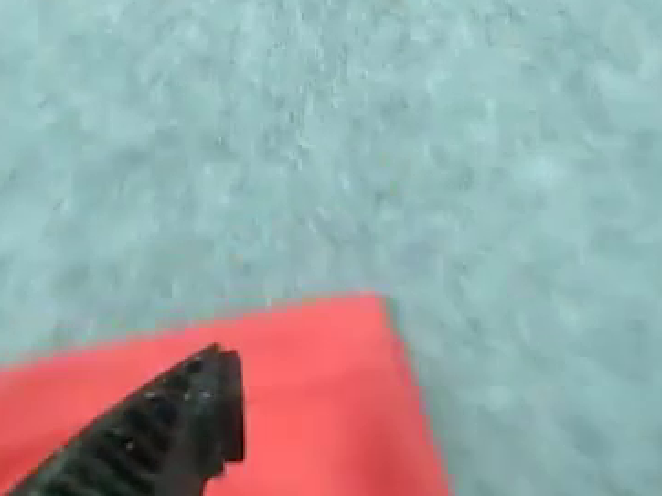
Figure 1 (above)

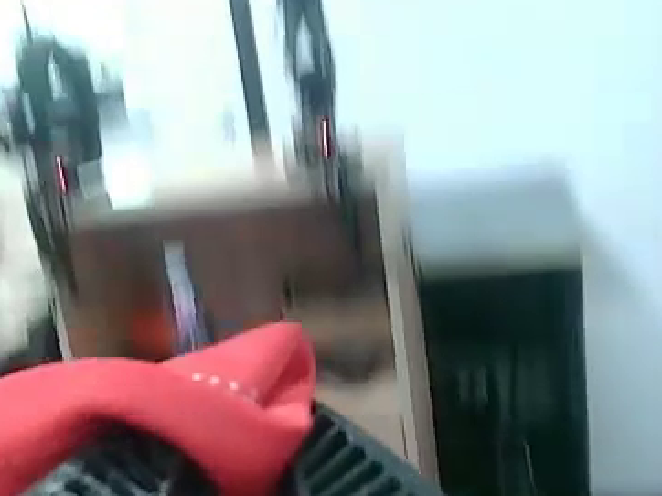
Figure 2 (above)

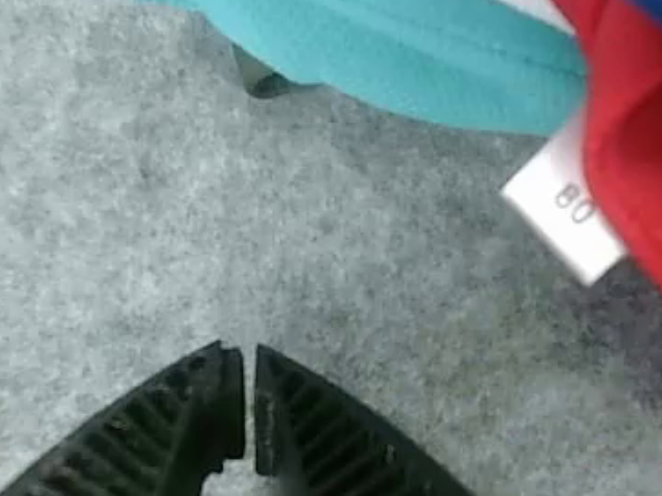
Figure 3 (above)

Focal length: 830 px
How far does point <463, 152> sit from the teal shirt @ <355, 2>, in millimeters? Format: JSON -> {"value_mm": 44}
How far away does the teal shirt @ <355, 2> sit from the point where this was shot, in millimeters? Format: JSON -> {"value_mm": 104}
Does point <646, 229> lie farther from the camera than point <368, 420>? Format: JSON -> {"value": false}
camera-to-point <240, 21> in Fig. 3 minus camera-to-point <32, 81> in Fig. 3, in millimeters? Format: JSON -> {"value_mm": -25}
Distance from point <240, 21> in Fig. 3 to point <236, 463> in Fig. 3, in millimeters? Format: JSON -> {"value_mm": 68}
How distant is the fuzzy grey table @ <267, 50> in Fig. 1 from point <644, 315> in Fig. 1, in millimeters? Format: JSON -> {"value_mm": 111}
